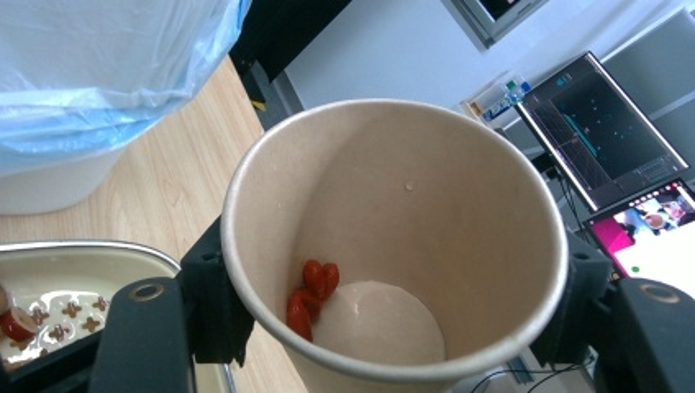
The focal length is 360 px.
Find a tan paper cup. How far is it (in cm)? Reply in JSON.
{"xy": [379, 187], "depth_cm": 12.1}
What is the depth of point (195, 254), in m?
0.07
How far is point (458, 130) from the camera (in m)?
0.09
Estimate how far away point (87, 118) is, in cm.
17.0
